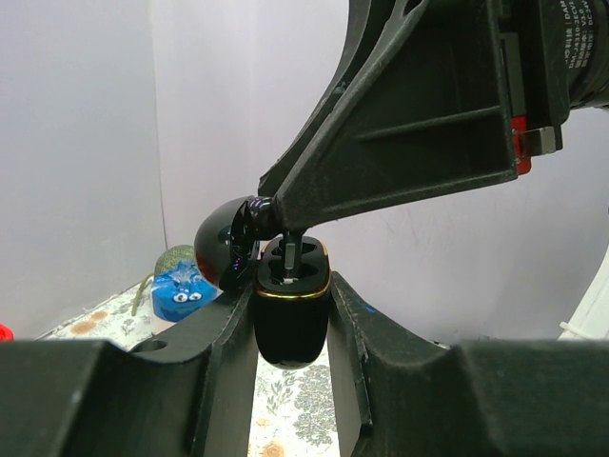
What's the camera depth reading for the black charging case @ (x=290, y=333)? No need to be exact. 11 centimeters
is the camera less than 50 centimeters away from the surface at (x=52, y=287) Nope
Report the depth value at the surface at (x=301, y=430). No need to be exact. 50 centimeters
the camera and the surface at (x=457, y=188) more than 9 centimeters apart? Yep
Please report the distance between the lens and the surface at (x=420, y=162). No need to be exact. 13 centimeters
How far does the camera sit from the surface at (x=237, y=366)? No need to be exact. 8 centimeters
